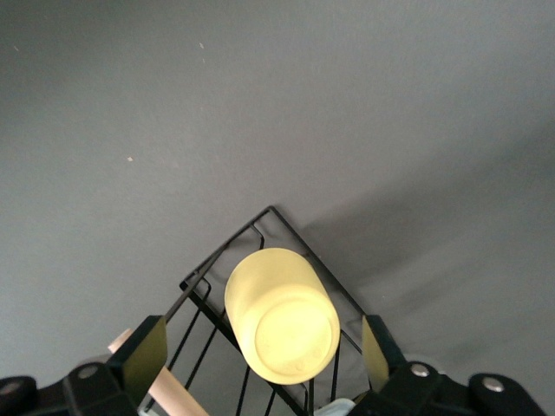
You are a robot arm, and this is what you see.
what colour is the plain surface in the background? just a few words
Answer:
grey
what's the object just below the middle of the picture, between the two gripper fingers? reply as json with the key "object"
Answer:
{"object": "cup"}
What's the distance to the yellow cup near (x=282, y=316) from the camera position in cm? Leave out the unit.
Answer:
17.7
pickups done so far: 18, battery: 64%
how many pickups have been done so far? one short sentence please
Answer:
18 pickups have been done so far.
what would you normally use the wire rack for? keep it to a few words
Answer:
holding or drying dishes
